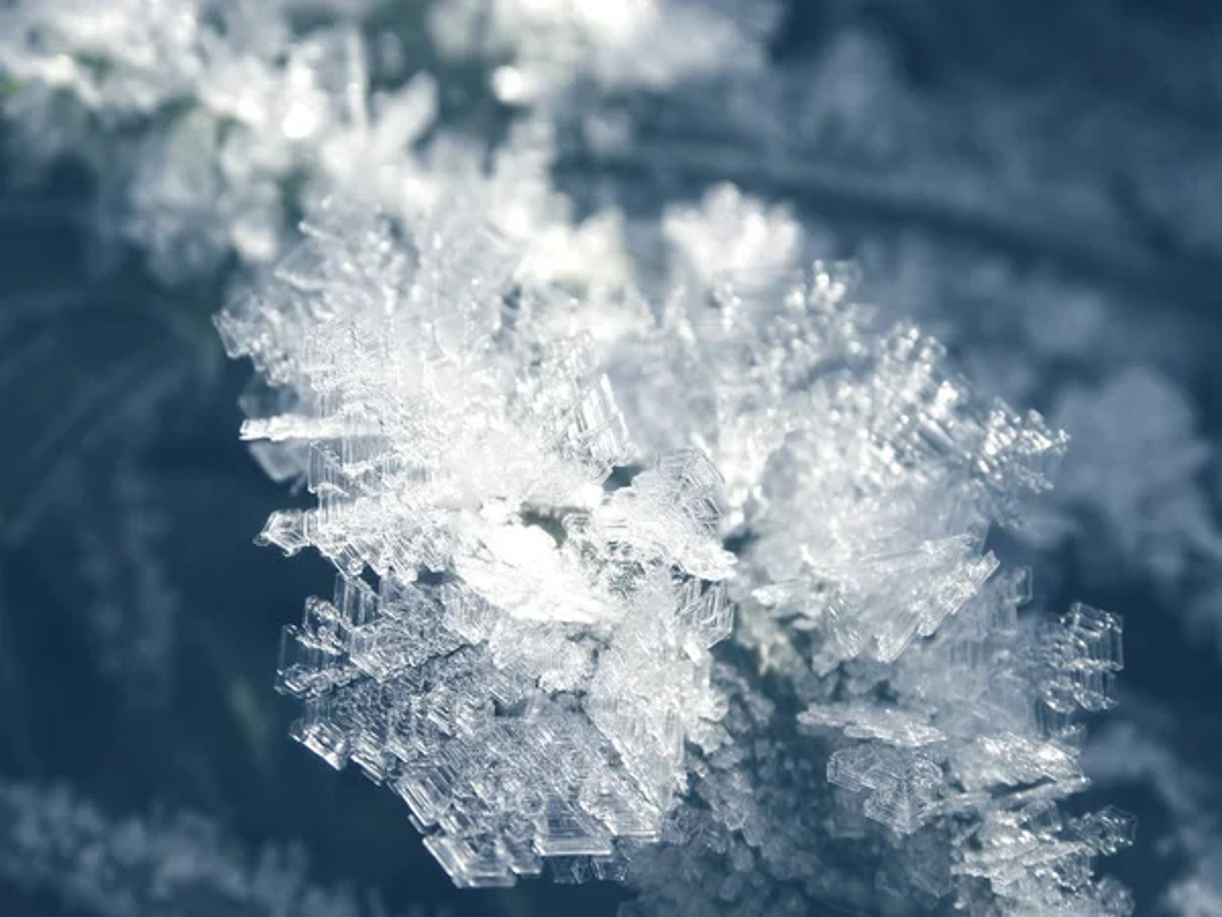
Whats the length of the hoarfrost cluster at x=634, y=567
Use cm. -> approx. 2.1 cm
